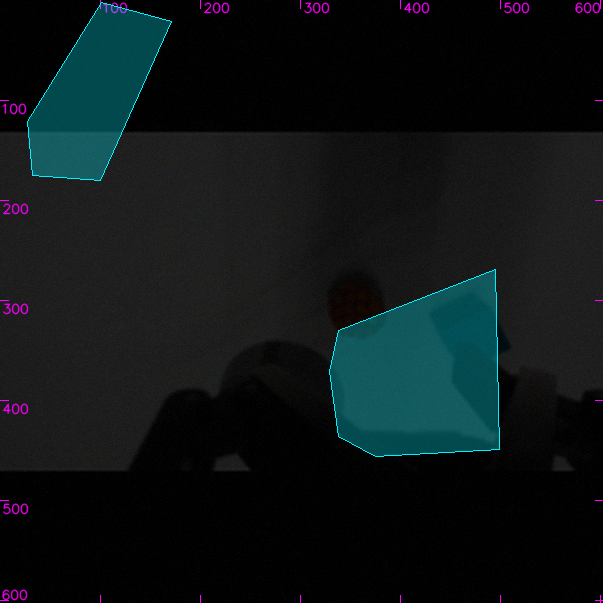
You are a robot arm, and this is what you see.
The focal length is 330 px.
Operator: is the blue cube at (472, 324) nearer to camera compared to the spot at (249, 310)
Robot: yes
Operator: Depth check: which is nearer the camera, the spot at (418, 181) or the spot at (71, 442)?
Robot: the spot at (418, 181)
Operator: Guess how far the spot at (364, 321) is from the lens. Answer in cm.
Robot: 35.5 cm
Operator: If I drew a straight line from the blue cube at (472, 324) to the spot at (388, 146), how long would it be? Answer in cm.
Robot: 21.3 cm
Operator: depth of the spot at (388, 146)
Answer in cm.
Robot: 35.5 cm
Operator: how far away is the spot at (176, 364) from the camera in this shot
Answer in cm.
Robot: 45.5 cm
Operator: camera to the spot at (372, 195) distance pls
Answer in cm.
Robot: 37.0 cm
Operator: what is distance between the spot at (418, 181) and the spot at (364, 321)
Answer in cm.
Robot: 16.8 cm
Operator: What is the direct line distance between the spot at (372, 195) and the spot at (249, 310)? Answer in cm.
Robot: 20.7 cm
